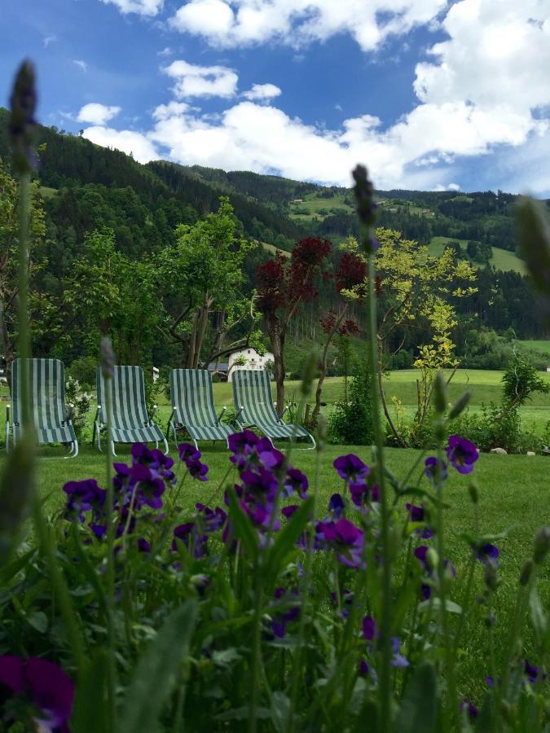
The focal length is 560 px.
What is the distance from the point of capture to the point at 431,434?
28.4ft

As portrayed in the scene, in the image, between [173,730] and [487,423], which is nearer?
[173,730]

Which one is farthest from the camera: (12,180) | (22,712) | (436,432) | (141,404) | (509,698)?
(12,180)

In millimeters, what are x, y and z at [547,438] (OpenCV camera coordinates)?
(4360, 1155, 8984)

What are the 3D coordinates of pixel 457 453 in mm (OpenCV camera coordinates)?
(384, 182, 1179)

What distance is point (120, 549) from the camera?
114cm

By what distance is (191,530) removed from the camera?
1153 mm

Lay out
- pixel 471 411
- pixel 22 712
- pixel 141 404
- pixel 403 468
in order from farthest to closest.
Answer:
1. pixel 471 411
2. pixel 141 404
3. pixel 403 468
4. pixel 22 712

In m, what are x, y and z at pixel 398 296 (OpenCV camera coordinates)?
(2.26, -1.27, 10.23)

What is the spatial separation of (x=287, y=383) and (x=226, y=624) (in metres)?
26.1

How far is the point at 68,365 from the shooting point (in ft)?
87.4

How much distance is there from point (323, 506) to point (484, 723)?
358 centimetres

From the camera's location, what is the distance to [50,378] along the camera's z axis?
302 inches

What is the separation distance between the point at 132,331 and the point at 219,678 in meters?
9.56

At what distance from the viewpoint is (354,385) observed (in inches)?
374

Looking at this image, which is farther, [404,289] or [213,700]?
[404,289]

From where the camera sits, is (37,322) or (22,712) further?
(37,322)

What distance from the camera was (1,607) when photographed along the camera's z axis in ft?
3.35

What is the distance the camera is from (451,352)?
9703 mm

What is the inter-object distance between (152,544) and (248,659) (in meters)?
0.46

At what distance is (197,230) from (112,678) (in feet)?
33.0

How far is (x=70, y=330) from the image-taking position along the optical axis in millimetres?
10703

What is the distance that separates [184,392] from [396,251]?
4.81 meters
